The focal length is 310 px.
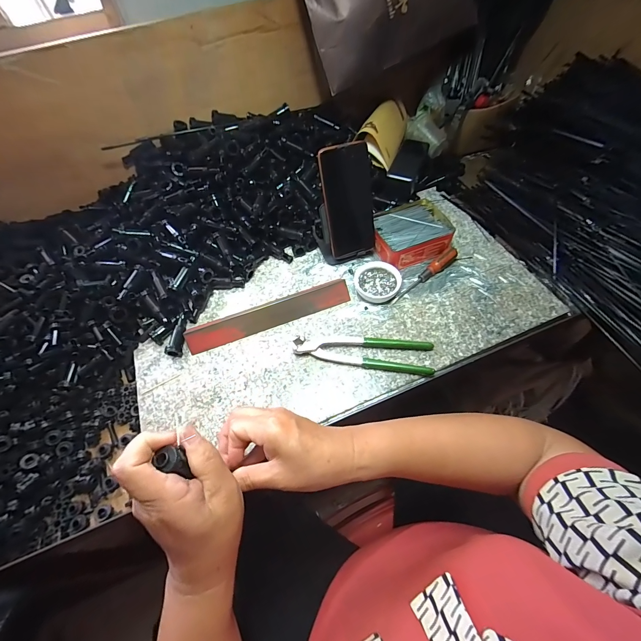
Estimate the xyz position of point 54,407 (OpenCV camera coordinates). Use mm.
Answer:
(-375, 122, 437)

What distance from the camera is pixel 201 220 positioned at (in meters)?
0.554

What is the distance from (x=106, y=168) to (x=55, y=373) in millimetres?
424

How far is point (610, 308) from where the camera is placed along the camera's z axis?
46.6 centimetres

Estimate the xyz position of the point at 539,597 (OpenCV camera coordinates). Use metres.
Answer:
(0.152, 0.193, 0.216)

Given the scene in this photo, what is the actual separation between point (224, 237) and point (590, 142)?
655 millimetres

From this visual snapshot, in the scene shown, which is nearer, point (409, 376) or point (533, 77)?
point (409, 376)

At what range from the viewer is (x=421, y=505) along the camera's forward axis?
0.532 metres

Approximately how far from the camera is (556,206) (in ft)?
1.809

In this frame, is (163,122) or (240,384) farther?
(163,122)

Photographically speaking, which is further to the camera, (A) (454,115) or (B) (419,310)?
(A) (454,115)

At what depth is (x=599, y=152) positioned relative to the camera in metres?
0.521

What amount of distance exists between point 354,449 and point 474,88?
2.482 ft

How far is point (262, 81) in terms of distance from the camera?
0.611 m

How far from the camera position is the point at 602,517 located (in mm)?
223

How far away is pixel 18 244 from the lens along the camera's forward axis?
1.962ft

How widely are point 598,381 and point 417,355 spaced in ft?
3.378

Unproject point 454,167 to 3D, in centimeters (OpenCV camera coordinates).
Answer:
(31.2, -35.5, 72.2)

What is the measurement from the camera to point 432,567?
300mm

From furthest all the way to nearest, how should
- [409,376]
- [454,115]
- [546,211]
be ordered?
1. [454,115]
2. [546,211]
3. [409,376]

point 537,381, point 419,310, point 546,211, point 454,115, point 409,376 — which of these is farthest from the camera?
point 537,381

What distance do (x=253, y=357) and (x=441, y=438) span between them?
282 mm

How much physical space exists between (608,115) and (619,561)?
67.3cm
